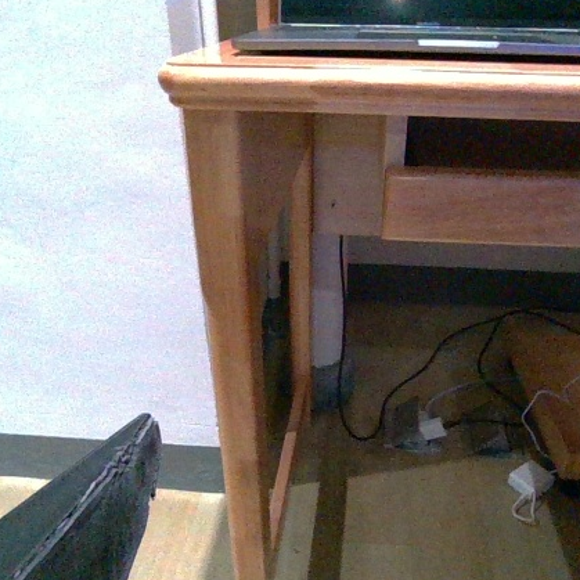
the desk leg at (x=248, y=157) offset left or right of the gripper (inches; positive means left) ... 2.5
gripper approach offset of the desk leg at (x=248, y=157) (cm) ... 31.4
